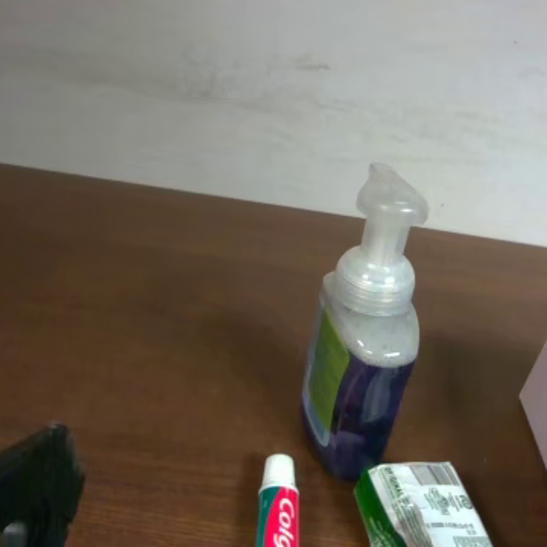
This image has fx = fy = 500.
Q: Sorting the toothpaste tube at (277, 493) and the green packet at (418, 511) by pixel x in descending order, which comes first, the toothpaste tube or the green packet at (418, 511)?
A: the green packet
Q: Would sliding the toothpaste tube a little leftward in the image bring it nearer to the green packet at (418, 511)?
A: no
